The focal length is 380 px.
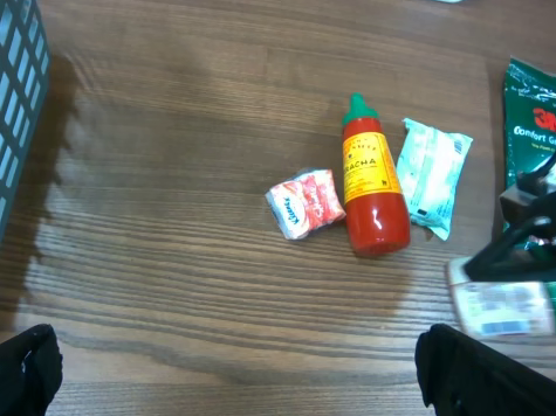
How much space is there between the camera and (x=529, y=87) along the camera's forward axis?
0.528 metres

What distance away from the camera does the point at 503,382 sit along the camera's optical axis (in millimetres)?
71

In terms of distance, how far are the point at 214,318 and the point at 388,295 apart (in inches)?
7.30

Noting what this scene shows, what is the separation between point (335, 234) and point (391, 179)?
0.266 feet

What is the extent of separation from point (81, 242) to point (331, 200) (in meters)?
0.245

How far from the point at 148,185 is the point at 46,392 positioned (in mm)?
304

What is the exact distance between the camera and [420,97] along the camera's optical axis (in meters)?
0.493

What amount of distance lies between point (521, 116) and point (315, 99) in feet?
0.898

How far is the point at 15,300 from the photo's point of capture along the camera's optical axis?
314 mm

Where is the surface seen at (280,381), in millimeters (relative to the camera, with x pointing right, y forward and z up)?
(2, 362, -166)

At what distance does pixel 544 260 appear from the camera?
27.6cm

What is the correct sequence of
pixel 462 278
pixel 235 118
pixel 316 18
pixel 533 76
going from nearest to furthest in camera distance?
1. pixel 462 278
2. pixel 235 118
3. pixel 316 18
4. pixel 533 76

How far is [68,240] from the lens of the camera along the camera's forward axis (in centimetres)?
33.8

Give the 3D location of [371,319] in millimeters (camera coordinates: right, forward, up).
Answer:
(96, 402, -116)

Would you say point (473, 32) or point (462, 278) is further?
point (473, 32)

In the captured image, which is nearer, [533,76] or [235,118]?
[235,118]

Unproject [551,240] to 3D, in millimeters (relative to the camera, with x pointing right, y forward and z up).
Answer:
(192, 283, -23)

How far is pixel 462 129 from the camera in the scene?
49.8 cm

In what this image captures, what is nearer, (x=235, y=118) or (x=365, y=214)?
(x=365, y=214)

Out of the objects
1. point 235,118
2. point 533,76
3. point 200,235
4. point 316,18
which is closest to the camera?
point 200,235

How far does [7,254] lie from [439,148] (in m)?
0.451

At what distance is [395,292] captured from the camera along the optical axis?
416mm

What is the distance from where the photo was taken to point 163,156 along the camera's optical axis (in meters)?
0.383
